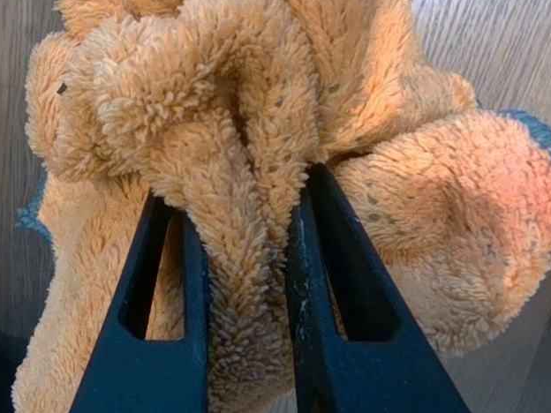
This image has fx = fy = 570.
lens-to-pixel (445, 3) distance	0.359 m
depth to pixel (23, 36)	0.353 m
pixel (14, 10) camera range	0.345 m
